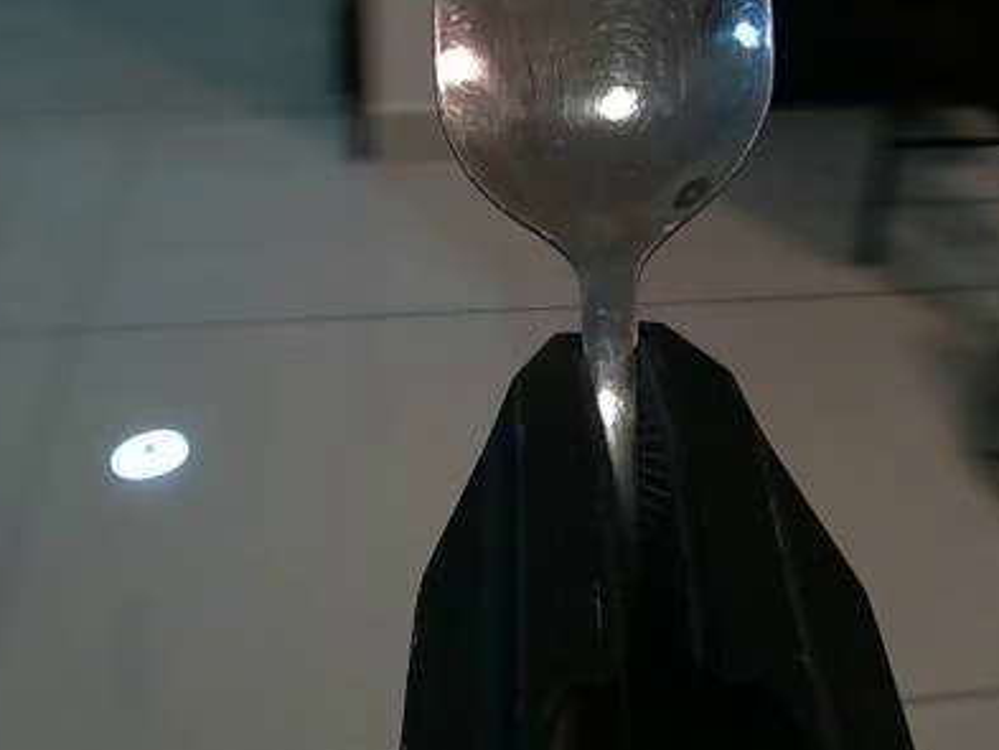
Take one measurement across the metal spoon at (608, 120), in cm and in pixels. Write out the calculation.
Real span ≈ 3.7 cm
Edges: (441, 120), (763, 120)
Apparent span = 763 − 441 = 322 px
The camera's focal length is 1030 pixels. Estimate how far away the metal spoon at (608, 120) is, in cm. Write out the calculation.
Distance from the camera = focal length × real span / apparent span = 1030 × 3.7 / 322 = 11.8 cm
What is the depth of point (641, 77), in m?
0.114
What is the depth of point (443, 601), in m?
0.071
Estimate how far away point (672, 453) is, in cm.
8.1
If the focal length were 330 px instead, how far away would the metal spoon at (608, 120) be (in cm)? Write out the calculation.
Distance from the camera = focal length × real span / apparent span = 330 × 3.7 / 322 = 3.8 cm
